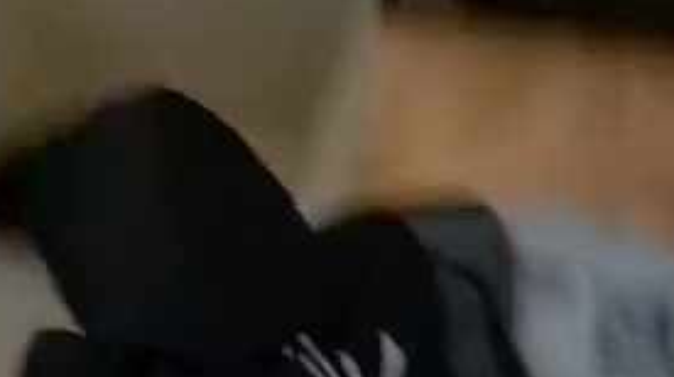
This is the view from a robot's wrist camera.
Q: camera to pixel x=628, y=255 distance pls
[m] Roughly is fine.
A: 0.50 m.
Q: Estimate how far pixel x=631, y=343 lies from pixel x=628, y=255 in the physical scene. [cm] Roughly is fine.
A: 8 cm.
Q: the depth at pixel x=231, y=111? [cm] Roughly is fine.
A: 60 cm.
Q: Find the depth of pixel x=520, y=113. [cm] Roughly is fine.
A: 68 cm.
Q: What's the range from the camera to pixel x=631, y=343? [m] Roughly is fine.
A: 0.43 m.
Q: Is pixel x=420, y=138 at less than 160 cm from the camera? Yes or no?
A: Yes.
